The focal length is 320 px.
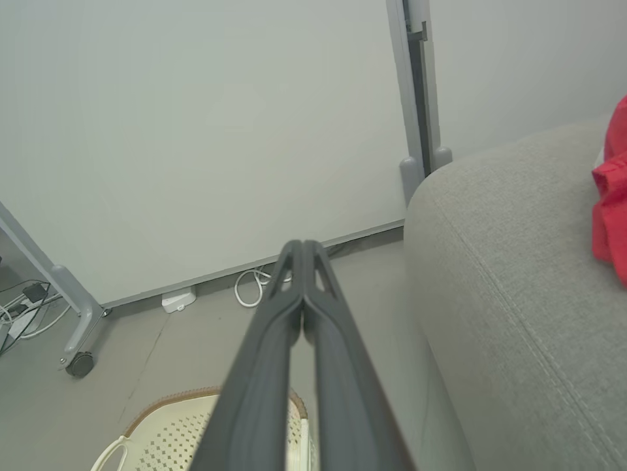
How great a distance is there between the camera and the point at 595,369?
190mm

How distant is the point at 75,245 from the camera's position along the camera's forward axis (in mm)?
815

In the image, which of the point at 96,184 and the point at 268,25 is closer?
the point at 268,25

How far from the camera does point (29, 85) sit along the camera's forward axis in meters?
0.603

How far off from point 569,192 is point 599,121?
19.3cm

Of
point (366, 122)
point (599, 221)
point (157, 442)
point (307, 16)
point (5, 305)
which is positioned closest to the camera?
point (599, 221)

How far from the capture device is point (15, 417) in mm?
765

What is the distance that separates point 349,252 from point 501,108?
0.508 m

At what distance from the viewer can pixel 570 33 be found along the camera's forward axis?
2.041 ft

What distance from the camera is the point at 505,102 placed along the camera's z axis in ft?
2.278

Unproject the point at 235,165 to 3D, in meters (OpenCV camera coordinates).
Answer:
(-0.180, -0.162, 0.727)

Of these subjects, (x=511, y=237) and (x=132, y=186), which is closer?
(x=511, y=237)

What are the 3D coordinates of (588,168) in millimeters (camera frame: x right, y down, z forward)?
(276, -67, 317)

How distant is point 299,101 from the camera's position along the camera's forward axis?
0.665m

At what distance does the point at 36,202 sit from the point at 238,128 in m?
0.537

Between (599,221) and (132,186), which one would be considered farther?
(132,186)

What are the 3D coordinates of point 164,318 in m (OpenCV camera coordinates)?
(-0.438, 0.243, 0.927)

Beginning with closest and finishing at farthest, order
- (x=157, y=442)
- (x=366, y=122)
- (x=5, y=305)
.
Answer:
(x=157, y=442)
(x=366, y=122)
(x=5, y=305)

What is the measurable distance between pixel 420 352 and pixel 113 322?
0.908 metres

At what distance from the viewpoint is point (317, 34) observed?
1.969 ft

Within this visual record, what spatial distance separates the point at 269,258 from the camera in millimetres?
879

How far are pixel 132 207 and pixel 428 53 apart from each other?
29.39 inches

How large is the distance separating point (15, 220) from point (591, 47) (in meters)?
1.387
